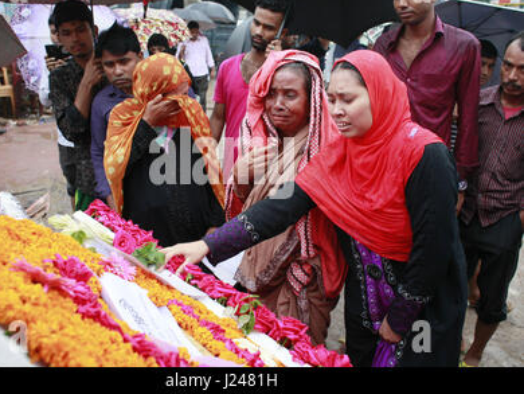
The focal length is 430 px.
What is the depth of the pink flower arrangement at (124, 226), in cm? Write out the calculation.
Edge pixels: (91, 203), (155, 242)
Actual size ≈ 32.1 cm
Apparent size = √((155 − 91)² + (242 − 203)²) = 75 px
Distance = focal length × actual size / apparent size = 430 × 32.1 / 75 = 184.0 cm
